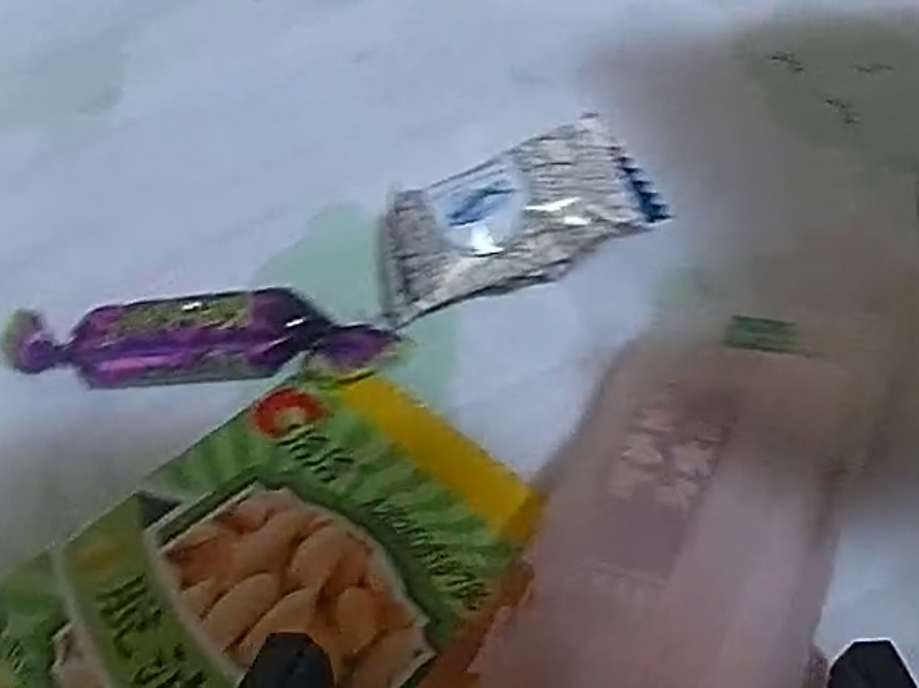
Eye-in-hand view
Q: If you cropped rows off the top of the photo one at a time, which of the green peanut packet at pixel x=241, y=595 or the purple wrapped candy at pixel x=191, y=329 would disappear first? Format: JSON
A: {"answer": "the purple wrapped candy"}
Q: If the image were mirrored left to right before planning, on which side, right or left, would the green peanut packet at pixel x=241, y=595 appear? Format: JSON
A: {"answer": "right"}
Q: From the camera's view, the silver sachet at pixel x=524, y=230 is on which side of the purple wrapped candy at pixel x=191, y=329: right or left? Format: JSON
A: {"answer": "right"}
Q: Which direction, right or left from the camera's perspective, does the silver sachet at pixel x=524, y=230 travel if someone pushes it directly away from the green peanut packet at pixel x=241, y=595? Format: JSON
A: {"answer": "right"}
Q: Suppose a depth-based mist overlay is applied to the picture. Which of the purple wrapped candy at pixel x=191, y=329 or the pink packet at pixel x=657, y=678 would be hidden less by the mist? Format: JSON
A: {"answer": "the pink packet"}
